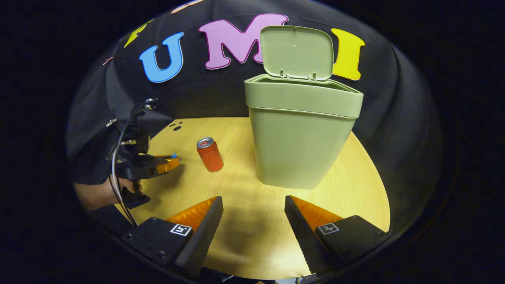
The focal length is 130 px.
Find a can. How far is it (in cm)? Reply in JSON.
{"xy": [209, 154], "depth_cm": 33.8}
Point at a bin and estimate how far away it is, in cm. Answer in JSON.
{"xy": [302, 134], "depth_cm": 18.6}
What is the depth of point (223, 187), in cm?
33.1
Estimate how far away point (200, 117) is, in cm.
73.6
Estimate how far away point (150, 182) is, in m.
0.353
